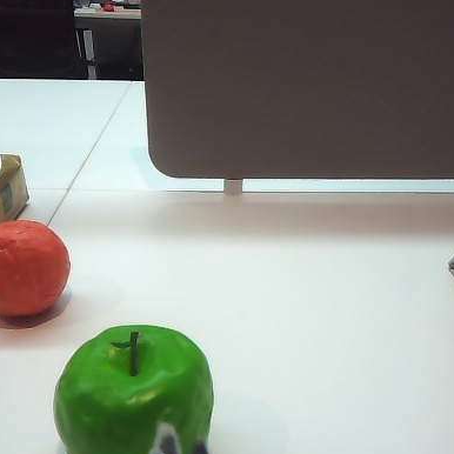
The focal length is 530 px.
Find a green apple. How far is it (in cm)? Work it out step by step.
Location: (132, 405)
Edges: (62, 442), (205, 355)
Apparent size = sqrt((205 - 62)^2 + (442 - 355)^2) = 167 px
Real size: about 7.9 cm
Depth = focal length * real size / apparent size = 530 * 7.9 / 167 = 25.1 cm
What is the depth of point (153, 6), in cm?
54.9
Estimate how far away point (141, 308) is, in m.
0.425
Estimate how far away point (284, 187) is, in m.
0.680
